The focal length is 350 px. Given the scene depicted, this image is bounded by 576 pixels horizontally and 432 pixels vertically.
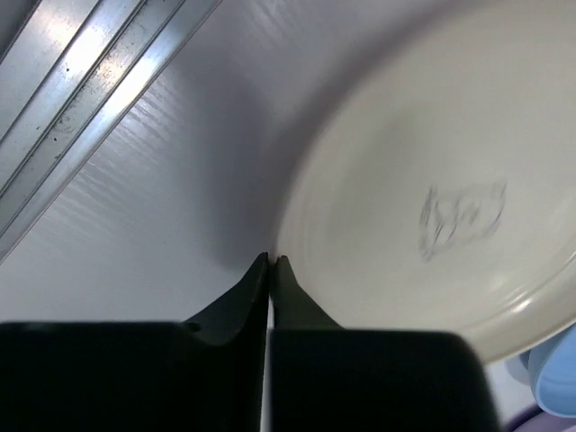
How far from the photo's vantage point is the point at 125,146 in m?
0.128

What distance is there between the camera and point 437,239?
0.177 metres

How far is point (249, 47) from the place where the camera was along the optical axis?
11.7 cm

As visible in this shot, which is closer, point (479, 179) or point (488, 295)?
point (479, 179)

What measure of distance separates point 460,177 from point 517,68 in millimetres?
47

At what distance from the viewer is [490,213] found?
17.4 centimetres

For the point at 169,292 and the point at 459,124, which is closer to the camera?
the point at 459,124

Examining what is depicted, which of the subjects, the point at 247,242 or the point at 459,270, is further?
the point at 459,270

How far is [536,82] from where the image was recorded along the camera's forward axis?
0.460ft

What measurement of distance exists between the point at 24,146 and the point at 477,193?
18.8cm

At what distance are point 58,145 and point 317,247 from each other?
11.1 centimetres

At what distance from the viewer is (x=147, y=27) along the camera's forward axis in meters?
0.110

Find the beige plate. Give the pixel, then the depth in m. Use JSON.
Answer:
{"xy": [433, 207], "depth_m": 0.165}

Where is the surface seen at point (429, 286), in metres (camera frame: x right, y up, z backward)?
(0.080, -0.038, -0.195)

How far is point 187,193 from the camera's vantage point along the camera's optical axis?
142 millimetres

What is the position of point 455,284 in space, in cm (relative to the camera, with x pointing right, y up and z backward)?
(9.6, -3.8, -19.9)

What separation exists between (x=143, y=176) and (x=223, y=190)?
31 millimetres

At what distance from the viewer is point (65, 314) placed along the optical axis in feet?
0.551
